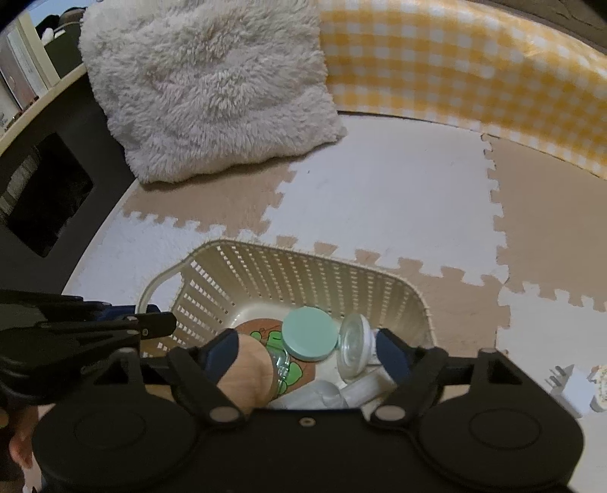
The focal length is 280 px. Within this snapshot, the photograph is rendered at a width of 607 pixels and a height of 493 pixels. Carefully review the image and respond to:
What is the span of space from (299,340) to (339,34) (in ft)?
1.330

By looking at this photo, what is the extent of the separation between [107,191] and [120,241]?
11.9cm

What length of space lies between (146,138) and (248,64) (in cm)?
18.4

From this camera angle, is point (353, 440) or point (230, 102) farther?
point (230, 102)

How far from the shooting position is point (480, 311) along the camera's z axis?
0.237 metres

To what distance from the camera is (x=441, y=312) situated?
0.245 meters

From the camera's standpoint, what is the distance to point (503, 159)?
33.7cm

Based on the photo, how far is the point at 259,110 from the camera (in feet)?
1.046

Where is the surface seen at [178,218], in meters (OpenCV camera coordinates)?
(-0.189, -0.064, 0.373)

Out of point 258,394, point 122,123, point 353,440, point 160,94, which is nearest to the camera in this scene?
point 353,440

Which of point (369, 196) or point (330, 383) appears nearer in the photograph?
point (330, 383)

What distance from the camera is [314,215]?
33.1 centimetres

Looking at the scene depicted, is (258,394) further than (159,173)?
No

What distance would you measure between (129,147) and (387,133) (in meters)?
0.414

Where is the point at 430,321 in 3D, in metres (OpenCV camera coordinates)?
(0.069, 0.034, 0.148)

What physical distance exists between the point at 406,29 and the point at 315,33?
0.126 m

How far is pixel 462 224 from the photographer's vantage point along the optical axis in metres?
0.292

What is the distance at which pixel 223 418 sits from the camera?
5.3 cm

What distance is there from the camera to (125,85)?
0.264m

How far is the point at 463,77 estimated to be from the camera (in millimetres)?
299

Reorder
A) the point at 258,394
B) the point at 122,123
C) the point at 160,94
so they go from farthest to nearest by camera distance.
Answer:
the point at 122,123 → the point at 160,94 → the point at 258,394

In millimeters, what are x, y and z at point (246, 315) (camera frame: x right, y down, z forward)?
(-63, 53, 274)

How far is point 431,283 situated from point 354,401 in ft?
0.457
